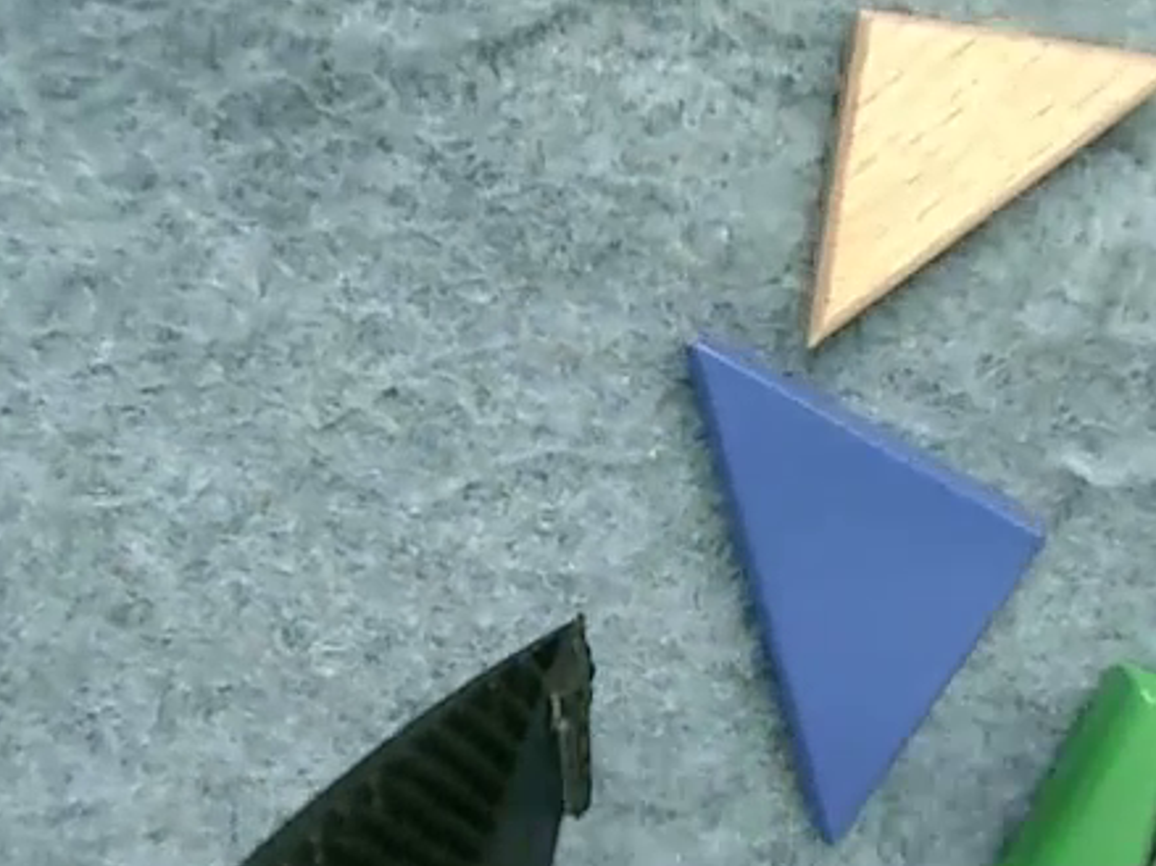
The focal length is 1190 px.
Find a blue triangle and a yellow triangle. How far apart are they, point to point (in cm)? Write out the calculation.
Blue triangle: at (880, 556), depth ≈ 13.6 cm
Yellow triangle: at (957, 117), depth ≈ 12.2 cm
Gap in the image plane ≈ 4.6 cm
Depth gap = 13.6 - 12.2 = 1.4 cm
Straight-line distance = √(gap in the image plane² + depth gap²) = √(4.6² + 1.4²) = 4.8 cm
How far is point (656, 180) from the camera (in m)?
0.132
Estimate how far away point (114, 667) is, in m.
0.151
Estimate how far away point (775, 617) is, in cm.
13.9
